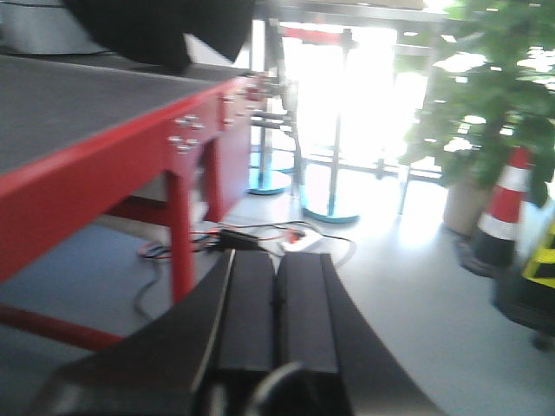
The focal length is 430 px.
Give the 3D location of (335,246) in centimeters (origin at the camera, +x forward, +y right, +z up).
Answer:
(192.5, 29.5, -26.7)

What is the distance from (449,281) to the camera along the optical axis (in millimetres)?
1707

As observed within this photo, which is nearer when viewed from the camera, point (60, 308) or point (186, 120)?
point (186, 120)

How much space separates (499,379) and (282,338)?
4.842 ft

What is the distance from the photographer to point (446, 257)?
1.867m

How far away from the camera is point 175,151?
0.724m

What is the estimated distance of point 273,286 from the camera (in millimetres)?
97

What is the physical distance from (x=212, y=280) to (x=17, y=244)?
0.423 m

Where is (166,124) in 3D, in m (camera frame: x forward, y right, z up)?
(0.686, -0.165, 0.101)

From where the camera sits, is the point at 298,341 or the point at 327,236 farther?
the point at 327,236

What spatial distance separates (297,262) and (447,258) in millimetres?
1937

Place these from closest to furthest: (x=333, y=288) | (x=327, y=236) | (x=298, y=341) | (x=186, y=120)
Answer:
(x=298, y=341) < (x=333, y=288) < (x=186, y=120) < (x=327, y=236)

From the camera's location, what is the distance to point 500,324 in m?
1.491

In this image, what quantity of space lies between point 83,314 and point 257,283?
1.554 meters

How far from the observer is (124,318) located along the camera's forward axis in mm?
1442

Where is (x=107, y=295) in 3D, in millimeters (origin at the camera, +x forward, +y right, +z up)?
(1564, -594, -394)

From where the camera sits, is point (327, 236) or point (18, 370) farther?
point (327, 236)

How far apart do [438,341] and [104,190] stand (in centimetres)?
123.5

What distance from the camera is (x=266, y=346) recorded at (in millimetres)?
74

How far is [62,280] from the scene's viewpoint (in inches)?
64.07

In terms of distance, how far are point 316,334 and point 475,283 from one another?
6.007 feet

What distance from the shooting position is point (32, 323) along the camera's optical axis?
127.5 cm

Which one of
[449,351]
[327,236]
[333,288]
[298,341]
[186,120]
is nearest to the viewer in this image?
[298,341]
